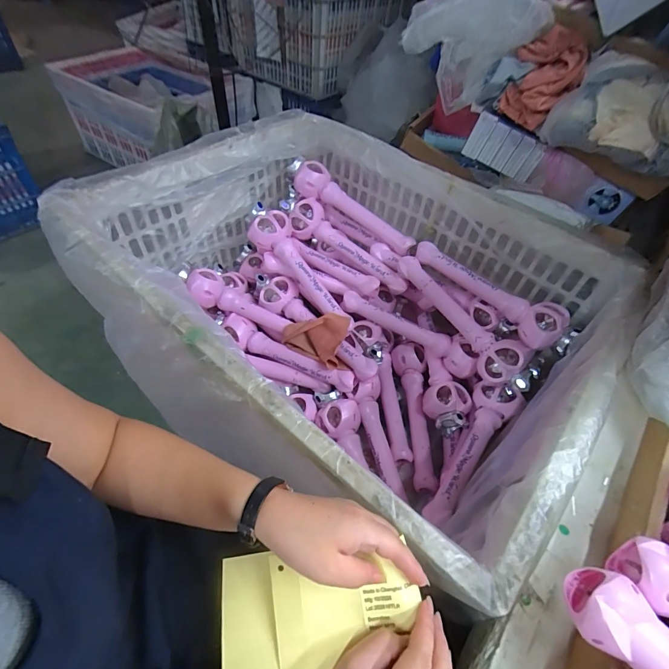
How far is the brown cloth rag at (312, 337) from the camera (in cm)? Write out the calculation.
Edge pixels: (282, 334), (348, 334)
True size ≈ 14.4 cm
Apparent size = 348 - 282 = 66 px
Focal length ≈ 370 px
Distance from the camera = focal length * true size / apparent size = 370 * 14.4 / 66 = 80.7 cm
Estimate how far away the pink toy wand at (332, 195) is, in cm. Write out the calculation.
Edge pixels: (297, 168), (404, 255)
True size ≈ 33.9 cm
Apparent size = sqrt((404 - 297)^2 + (255 - 168)^2) = 138 px
Distance from the camera = focal length * true size / apparent size = 370 * 33.9 / 138 = 90.9 cm
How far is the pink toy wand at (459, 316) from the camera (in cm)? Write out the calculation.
Edge pixels: (399, 266), (524, 367)
True size ≈ 34.5 cm
Apparent size = sqrt((524 - 399)^2 + (367 - 266)^2) = 161 px
Distance from the camera = focal length * true size / apparent size = 370 * 34.5 / 161 = 79.3 cm
